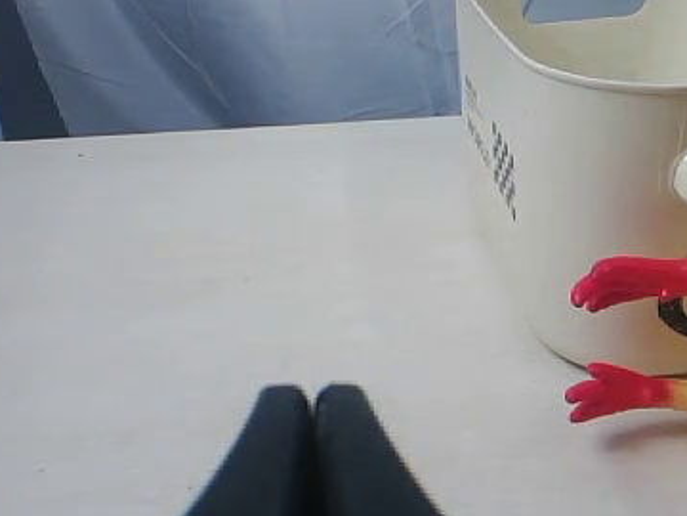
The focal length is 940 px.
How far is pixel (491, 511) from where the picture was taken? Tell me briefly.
36.9 cm, roughly.
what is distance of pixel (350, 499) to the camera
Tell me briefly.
Maybe 9.0 cm.
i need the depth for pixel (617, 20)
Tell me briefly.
Depth: 56.3 cm.
